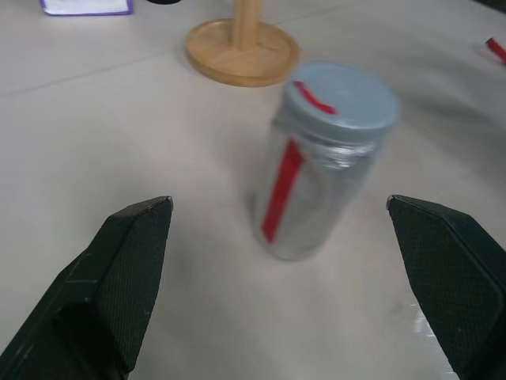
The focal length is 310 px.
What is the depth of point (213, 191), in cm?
22.1
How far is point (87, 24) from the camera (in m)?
0.37
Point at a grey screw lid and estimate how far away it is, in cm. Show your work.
Pixel: (336, 102)
Edges: (284, 88), (397, 119)
Apparent span = √((397 - 284)² + (119 - 88)²) = 117 px
True span ≈ 4.9 cm
Distance = focal length · true span / apparent span = 310 · 4.9 / 117 = 13.0 cm
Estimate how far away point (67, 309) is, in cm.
5.6
